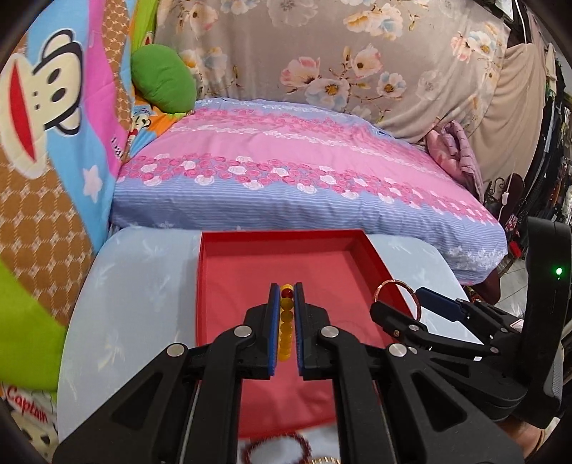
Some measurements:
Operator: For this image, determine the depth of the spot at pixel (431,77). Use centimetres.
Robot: Approx. 74.6 cm.
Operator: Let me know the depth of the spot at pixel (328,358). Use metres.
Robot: Approx. 0.066 m.
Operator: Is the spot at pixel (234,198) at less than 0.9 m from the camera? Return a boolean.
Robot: True
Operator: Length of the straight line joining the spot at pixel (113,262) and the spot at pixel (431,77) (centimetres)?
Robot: Approx. 142.5 cm.
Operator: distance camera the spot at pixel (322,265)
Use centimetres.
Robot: Approx. 32.6 cm.
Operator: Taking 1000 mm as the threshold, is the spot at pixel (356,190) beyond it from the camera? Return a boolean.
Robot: False
